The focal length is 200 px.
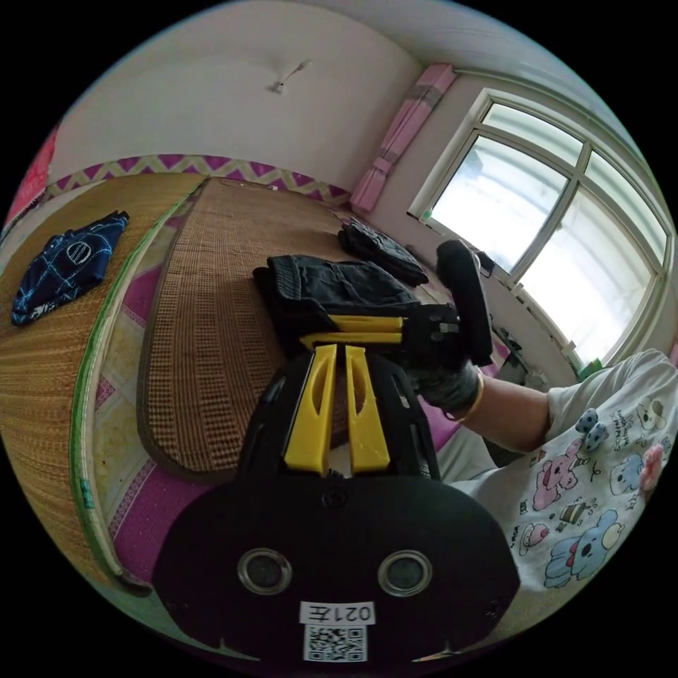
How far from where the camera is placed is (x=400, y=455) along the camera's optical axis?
63 millimetres

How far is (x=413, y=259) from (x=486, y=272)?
2.734 ft

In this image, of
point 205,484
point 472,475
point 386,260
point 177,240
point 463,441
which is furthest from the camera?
point 386,260

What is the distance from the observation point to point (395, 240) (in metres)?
1.725

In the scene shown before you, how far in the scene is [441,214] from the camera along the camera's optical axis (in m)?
1.486

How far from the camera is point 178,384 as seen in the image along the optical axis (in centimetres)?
19.6

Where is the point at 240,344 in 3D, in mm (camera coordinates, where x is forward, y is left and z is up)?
(283, 155, 2)

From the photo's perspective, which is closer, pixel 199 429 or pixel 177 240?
pixel 199 429

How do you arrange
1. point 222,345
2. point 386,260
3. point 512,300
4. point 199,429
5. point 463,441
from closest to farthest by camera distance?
point 199,429 → point 222,345 → point 463,441 → point 386,260 → point 512,300

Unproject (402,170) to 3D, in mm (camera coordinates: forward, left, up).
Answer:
(1487, -611, 1748)

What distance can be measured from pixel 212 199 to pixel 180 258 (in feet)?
2.250

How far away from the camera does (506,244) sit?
3.792 ft

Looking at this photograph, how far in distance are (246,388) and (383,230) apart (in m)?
2.052

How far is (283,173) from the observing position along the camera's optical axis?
4.841ft

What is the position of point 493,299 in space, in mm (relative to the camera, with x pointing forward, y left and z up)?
(1222, -1135, 341)

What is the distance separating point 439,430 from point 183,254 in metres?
0.681

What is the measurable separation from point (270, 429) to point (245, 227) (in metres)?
0.748

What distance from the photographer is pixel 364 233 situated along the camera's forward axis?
0.722 metres

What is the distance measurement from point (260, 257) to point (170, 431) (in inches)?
18.05

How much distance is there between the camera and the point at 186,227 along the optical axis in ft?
1.403

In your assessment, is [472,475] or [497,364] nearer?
[472,475]

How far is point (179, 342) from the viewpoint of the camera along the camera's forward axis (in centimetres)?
23.0

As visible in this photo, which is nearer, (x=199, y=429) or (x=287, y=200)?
(x=199, y=429)
